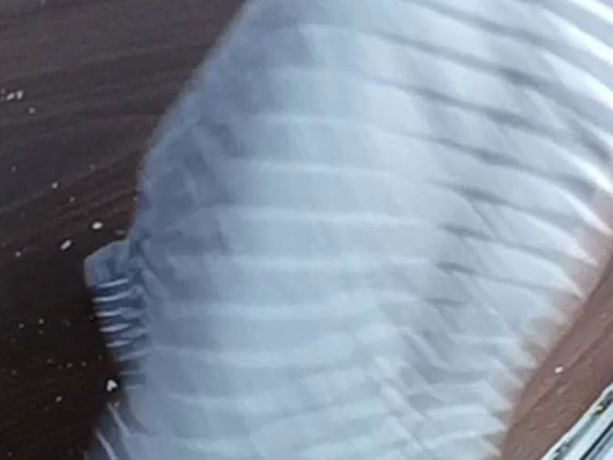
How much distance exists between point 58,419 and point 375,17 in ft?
0.731

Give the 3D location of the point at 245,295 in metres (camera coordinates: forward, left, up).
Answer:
(0.094, 0.009, -0.010)

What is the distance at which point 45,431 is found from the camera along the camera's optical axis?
24.0 centimetres

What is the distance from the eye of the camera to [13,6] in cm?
33.3

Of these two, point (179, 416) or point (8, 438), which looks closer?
point (179, 416)

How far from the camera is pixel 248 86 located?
0.309 ft

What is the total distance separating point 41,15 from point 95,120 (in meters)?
0.084

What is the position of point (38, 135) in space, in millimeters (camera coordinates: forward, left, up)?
(303, 139, 49)

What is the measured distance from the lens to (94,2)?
1.175 feet

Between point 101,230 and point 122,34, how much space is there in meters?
0.134

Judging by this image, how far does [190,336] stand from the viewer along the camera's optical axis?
0.090 metres

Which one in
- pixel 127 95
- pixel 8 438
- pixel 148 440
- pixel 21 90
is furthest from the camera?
pixel 127 95

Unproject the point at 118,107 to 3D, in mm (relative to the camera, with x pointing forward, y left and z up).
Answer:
(331, 104, 67)

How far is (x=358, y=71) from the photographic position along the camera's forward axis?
9.2cm

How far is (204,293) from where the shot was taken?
0.093m

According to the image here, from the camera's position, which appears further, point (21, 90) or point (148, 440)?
point (21, 90)

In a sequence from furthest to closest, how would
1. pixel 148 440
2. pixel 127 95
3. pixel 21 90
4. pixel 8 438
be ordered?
pixel 127 95 > pixel 21 90 > pixel 8 438 > pixel 148 440

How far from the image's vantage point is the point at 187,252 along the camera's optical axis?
94mm

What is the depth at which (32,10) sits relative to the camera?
33.7 centimetres

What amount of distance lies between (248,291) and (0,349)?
0.203 meters

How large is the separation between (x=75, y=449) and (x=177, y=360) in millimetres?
186

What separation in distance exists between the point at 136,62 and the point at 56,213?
0.364 ft

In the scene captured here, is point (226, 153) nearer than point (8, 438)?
Yes
